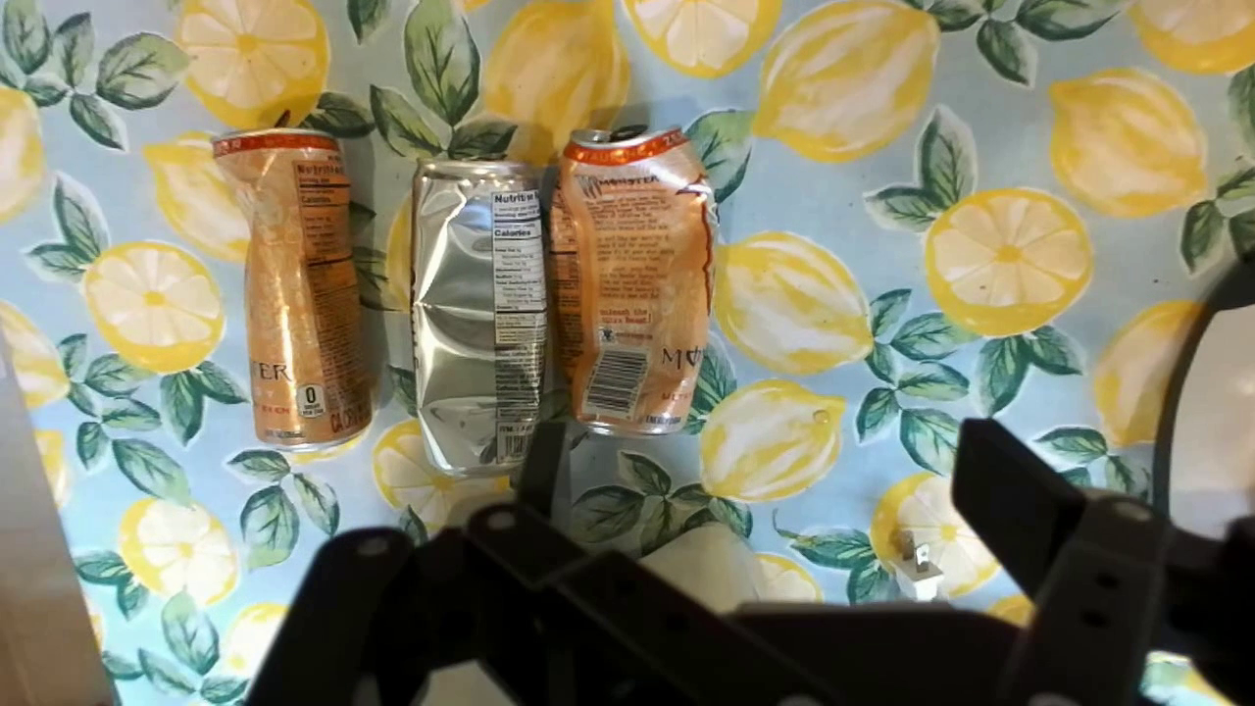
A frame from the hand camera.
> Okay, and how long is the orange can near (x=305, y=283)?
[1] 30.2 centimetres [2] 15.2 centimetres
2
> how far is the silver can near (x=477, y=315) from the orange can near (x=305, y=283) in real life
[1] 15.9 centimetres [2] 2.2 centimetres [3] 4.2 centimetres [4] 8.2 centimetres
4
